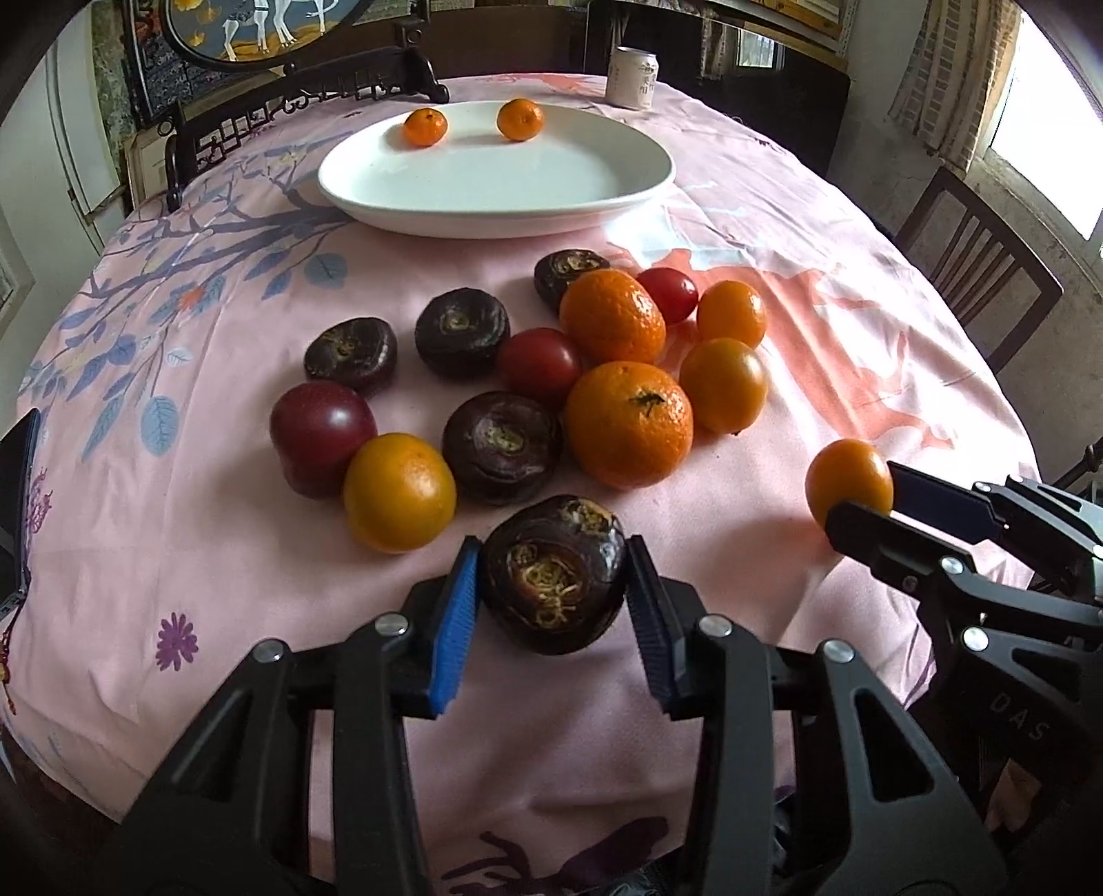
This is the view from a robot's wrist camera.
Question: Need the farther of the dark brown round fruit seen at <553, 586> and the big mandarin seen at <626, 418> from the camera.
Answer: big mandarin

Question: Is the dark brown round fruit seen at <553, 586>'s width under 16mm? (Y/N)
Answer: N

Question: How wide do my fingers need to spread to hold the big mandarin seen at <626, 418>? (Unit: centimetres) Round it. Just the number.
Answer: 4

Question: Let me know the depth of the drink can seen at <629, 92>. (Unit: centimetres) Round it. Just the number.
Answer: 41

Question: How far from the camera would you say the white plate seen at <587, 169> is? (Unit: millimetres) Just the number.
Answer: 284

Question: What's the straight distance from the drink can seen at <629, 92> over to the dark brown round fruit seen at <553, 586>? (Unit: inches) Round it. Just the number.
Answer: 23

